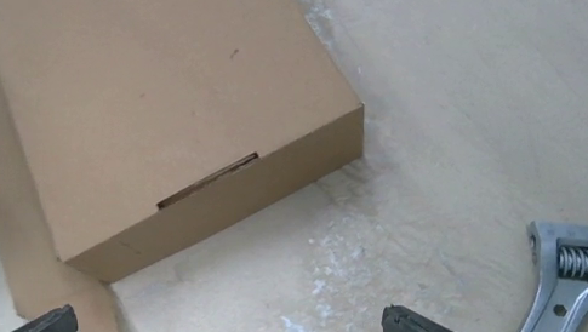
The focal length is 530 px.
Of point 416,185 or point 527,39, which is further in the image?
point 527,39

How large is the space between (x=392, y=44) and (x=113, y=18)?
0.596 ft

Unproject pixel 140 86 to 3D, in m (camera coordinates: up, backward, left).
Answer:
(0.046, -0.302, 0.090)

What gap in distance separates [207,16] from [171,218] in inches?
4.81

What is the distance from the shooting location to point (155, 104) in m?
0.30

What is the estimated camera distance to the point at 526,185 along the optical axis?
1.050 ft

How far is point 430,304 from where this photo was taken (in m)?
0.30

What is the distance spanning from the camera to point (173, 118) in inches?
11.47

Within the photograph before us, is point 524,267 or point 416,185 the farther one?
point 416,185

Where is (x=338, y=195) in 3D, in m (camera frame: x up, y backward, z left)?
(-0.019, -0.330, -0.027)

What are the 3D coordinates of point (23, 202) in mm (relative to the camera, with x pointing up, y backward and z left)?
(-24, -337, 183)

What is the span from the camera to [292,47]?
300 mm

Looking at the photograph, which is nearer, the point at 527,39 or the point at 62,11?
the point at 62,11

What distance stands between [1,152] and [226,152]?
18.6 centimetres

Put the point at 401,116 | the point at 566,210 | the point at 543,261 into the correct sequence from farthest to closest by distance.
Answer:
the point at 401,116 → the point at 566,210 → the point at 543,261

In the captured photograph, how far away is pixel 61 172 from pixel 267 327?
0.15 m

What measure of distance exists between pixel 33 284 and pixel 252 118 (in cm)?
17.9

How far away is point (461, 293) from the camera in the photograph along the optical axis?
0.30 m

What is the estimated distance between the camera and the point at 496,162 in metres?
0.33

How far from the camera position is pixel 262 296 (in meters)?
0.31

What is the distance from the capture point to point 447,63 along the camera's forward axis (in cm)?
35.7

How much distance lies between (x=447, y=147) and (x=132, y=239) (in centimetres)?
19.6

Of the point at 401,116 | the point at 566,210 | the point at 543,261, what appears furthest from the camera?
the point at 401,116
